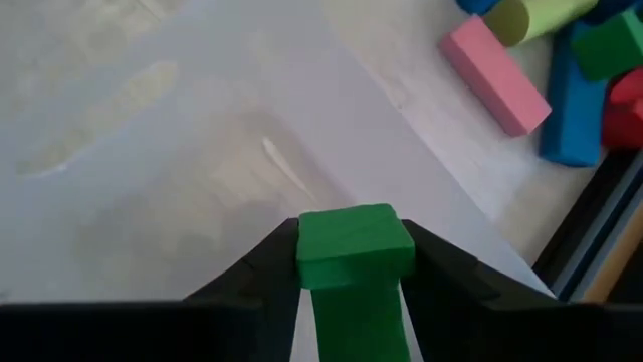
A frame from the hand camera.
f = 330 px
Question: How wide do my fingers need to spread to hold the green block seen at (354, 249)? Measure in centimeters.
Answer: It's about 2.9 cm across.

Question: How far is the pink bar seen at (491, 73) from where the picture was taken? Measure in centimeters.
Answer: 19.2 cm, roughly.

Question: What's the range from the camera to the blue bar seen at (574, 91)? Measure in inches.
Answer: Roughly 8.0 in.

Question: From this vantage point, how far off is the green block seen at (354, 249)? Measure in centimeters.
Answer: The green block seen at (354, 249) sits about 8.0 cm away.

